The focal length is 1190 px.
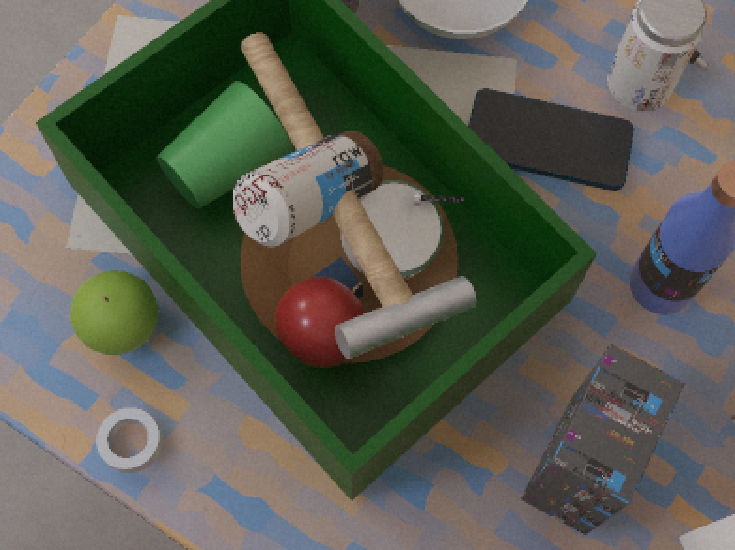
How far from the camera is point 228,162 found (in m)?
1.016

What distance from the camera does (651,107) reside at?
3.613 ft

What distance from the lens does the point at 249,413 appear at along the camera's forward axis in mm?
1014

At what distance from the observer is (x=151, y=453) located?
0.983 meters

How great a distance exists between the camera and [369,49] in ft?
3.292

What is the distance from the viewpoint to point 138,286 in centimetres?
99.3

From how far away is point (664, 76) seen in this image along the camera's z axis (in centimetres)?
104.1

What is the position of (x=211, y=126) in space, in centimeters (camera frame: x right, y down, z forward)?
(-13.2, -12.6, 101.6)

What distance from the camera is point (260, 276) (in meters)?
1.038

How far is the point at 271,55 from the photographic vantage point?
1011 mm

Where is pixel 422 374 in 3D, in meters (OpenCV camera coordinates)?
(0.047, 0.085, 1.023)

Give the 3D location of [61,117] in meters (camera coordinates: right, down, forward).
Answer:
(-0.244, -0.127, 0.970)
